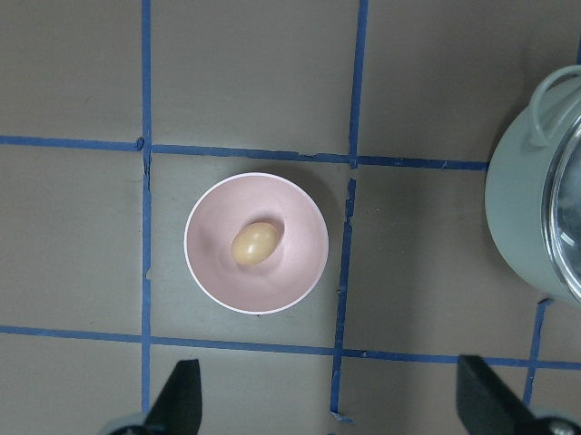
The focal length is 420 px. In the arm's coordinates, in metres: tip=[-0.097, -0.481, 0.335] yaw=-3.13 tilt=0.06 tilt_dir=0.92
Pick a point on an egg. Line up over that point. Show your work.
Egg: pixel (255, 242)
Spot straight below the gripper: (313, 228)
Offset right in the picture ≈ -0.065 m
Offset up in the picture ≈ -0.013 m
Picture right, in the arm's axes = (cos(yaw), sin(yaw)) = (cos(-3.13), sin(-3.13)) = (-1.000, -0.012)
Picture up, in the arm's axes = (-sin(yaw), cos(yaw)) = (0.012, -1.000)
Move = offset right × picture right + offset up × picture up = -0.065 × (-1.000, -0.012) + (-0.013) × (0.012, -1.000) = (0.065, 0.014) m
Goal = tip + move = (-0.097, -0.481) + (0.065, 0.014) = (-0.032, -0.467) m
Length of the move = √(0.065² + 0.014²) = 0.066 m
Lined up before moving (within 0.02 m)? 0.066 ≥ 0.02, so no
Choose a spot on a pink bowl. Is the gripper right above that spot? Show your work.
Pink bowl: pixel (267, 287)
Spot straight below the gripper: (313, 228)
Offset right in the picture ≈ -0.055 m
Offset up in the picture ≈ -0.070 m
Picture right, in the arm's axes = (cos(yaw), sin(yaw)) = (cos(-3.13), sin(-3.13)) = (-1.000, -0.012)
Picture up, in the arm's axes = (-sin(yaw), cos(yaw)) = (0.012, -1.000)
Move = offset right × picture right + offset up × picture up = -0.055 × (-1.000, -0.012) + (-0.070) × (0.012, -1.000) = (0.054, 0.071) m
Goal = tip + move = (-0.097, -0.481) + (0.054, 0.071) = (-0.043, -0.410) m
Length of the move = √(0.054² + 0.071²) = 0.089 m
Lined up (within 0.02 m)? 0.089 ≥ 0.02, so no
